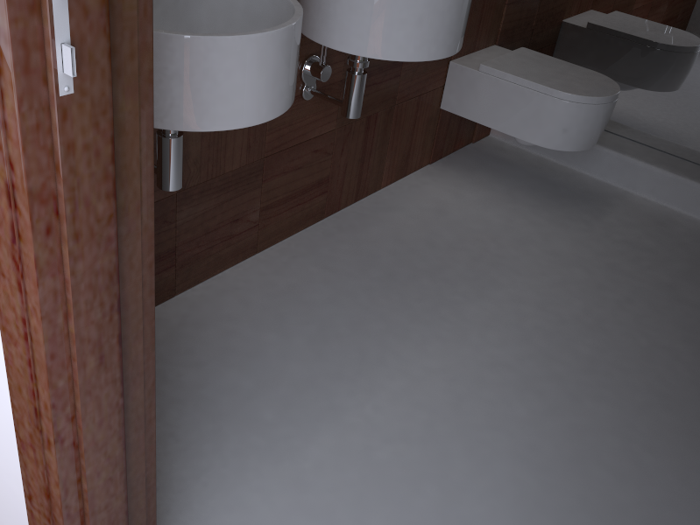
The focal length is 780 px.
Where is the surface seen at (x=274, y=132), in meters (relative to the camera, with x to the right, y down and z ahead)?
(-0.21, -0.35, 2.11)

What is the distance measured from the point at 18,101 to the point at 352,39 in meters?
1.17

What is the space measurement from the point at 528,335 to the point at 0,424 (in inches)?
56.3

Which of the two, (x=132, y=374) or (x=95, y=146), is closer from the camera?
(x=95, y=146)

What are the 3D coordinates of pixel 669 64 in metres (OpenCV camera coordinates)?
(1.18, -0.73, 2.89)

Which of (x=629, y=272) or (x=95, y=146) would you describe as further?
(x=629, y=272)

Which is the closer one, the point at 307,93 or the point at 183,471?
the point at 183,471

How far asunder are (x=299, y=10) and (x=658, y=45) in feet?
6.38

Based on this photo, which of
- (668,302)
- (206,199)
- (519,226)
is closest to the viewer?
(206,199)

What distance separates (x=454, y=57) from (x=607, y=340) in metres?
1.15

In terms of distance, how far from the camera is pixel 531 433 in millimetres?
1826

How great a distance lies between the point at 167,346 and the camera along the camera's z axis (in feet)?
6.25

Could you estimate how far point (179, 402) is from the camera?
1.75 m

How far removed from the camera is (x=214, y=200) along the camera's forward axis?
203 cm

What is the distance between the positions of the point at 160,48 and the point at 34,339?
594 mm

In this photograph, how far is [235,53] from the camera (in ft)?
4.16

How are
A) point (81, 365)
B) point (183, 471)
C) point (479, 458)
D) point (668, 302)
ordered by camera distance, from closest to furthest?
point (81, 365)
point (183, 471)
point (479, 458)
point (668, 302)

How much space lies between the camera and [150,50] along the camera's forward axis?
0.78 m

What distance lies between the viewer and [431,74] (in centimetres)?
267

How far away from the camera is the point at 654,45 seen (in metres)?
2.90

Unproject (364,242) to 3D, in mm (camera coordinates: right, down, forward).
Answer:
(43, -62, 2431)

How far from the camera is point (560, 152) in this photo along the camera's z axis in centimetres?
311

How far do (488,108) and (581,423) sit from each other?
1236mm
